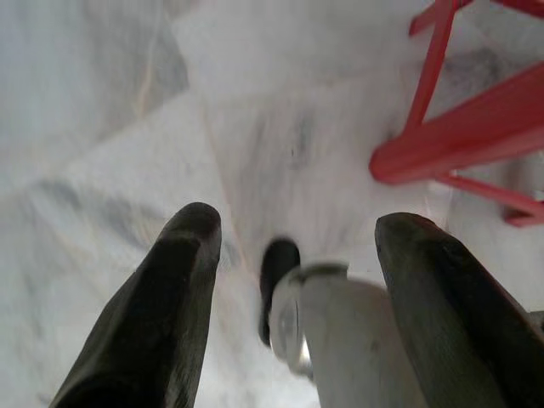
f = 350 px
Range to pixel (246,24)?
Answer:
~25.7in
Pick the farther one: pixel (264,285) or pixel (212,276).
Answer:
pixel (264,285)
When you look at this picture and think about how far things are from the camera, which would you say is nearer, pixel (393,283) or pixel (292,174)?
Answer:
pixel (393,283)
What distance separates pixel (279,173) from the camera?
Answer:
~25.6in
how far apart pixel (212,276) and pixel (348,87)
Answer:
~24.9in
Given 30in, is pixel (348,87) nearer the camera than that? (Y/N)
Answer:
Y
